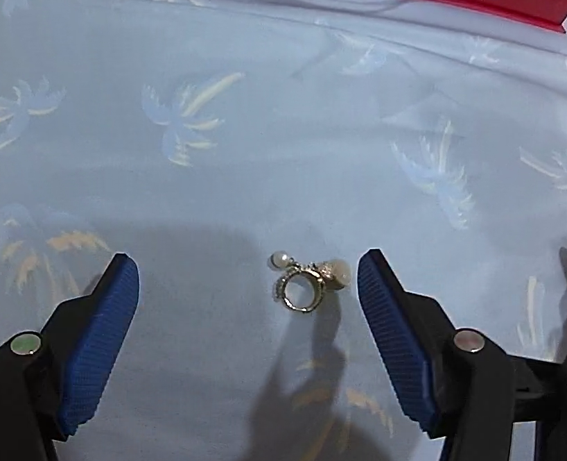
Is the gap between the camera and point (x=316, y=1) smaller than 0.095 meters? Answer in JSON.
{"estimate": false}
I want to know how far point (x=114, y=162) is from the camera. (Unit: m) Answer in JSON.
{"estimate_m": 0.147}
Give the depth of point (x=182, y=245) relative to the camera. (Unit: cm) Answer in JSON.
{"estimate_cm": 13.9}
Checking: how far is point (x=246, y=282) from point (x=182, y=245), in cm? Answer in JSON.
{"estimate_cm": 2.4}
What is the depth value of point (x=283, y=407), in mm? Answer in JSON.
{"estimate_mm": 123}
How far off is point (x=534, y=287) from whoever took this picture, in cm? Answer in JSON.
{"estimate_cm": 15.4}
